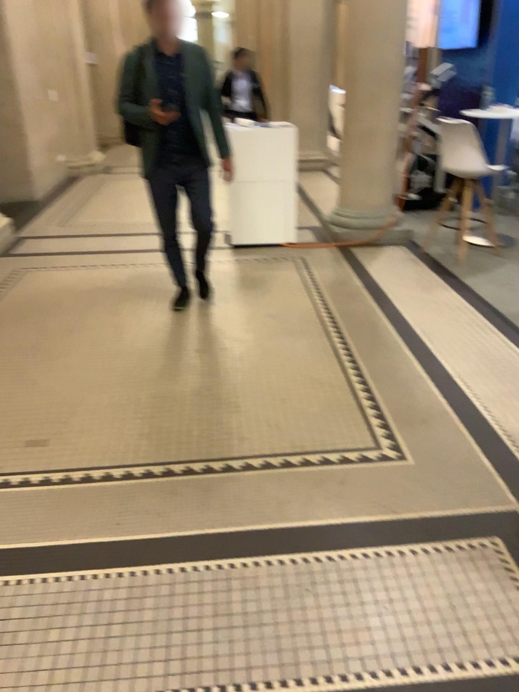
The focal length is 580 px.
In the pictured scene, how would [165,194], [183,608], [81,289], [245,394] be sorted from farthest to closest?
[81,289]
[165,194]
[245,394]
[183,608]

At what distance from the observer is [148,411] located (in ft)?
9.02

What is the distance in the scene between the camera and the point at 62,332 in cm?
362

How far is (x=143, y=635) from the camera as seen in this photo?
65.4 inches

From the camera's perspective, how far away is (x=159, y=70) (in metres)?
3.39

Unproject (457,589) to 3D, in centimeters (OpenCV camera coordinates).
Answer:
(60, 76, 178)

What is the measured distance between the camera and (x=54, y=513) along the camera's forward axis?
6.97ft

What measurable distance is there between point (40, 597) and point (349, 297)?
2851mm

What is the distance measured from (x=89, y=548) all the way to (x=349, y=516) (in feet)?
2.97

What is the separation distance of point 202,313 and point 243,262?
115 centimetres

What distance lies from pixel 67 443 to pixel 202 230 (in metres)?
1.79

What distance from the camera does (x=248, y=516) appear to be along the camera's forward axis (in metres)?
2.08

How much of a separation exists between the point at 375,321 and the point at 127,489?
202 cm

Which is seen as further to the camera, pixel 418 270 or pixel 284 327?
pixel 418 270

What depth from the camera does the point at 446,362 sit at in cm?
314

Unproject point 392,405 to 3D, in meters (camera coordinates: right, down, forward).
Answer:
(0.62, 0.29, 2.74)

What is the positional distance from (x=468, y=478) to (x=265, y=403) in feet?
3.23

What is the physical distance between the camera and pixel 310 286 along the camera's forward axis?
14.0 feet

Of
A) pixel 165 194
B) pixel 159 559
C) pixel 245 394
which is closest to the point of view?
pixel 159 559

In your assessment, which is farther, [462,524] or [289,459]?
[289,459]

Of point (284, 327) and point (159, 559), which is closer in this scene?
point (159, 559)

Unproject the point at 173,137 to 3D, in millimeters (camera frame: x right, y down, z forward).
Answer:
(-532, -1252, 3514)

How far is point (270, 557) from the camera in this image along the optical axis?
1.91 m
